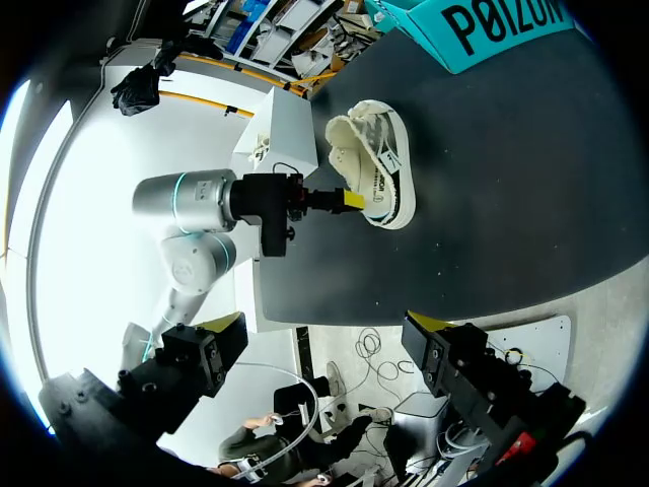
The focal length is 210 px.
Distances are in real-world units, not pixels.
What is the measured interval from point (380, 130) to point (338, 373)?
63.91 inches

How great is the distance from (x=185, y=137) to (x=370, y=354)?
2212 mm

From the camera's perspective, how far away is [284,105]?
0.52m

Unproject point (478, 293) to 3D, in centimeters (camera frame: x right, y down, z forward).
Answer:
(19.8, 6.8, 22.1)

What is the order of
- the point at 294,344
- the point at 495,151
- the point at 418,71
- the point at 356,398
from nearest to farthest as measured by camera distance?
the point at 495,151, the point at 418,71, the point at 356,398, the point at 294,344

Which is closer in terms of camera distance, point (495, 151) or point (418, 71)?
point (495, 151)

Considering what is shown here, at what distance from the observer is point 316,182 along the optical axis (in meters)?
0.53

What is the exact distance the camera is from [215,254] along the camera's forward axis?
12.29 inches

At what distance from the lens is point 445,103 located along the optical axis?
26.1 cm

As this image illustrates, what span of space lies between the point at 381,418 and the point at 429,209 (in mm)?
1437

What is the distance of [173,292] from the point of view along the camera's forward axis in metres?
0.29

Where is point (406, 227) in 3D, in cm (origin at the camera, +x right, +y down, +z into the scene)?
(12.7, -2.2, 32.2)

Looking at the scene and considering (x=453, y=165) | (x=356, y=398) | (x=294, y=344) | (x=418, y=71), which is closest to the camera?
(x=453, y=165)

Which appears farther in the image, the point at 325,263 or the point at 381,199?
the point at 325,263

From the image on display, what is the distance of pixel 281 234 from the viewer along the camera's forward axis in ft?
0.91

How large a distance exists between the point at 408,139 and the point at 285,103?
396mm

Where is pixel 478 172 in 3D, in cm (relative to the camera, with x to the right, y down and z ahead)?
(21.0, -9.4, 23.0)

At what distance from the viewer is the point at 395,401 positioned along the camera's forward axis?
995 millimetres

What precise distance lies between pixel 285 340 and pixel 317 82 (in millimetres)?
2577

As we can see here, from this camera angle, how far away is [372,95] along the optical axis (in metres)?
0.39

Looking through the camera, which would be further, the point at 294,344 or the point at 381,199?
the point at 294,344

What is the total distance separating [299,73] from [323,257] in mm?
2498

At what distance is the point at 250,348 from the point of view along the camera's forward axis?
144.3 cm
